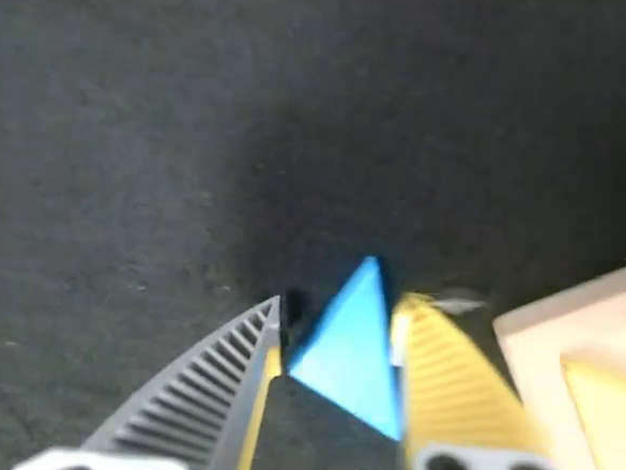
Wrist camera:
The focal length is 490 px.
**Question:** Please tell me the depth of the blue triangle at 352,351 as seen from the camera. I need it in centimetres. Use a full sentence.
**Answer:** The z-distance from the camera to the blue triangle at 352,351 is 10.8 cm.

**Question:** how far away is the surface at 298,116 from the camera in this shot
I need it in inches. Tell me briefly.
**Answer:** The surface at 298,116 sits 3.7 in from the camera.

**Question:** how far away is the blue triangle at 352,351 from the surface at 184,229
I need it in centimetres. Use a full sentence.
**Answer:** Measured in 3D, the distance from the surface at 184,229 to the blue triangle at 352,351 is 4.5 cm.

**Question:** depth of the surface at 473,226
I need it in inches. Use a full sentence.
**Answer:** In camera coordinates, the surface at 473,226 has a depth of 3.9 in.

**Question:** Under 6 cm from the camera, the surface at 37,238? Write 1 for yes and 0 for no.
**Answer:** 0

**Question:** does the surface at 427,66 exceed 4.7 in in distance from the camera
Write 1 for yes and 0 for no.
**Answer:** 0

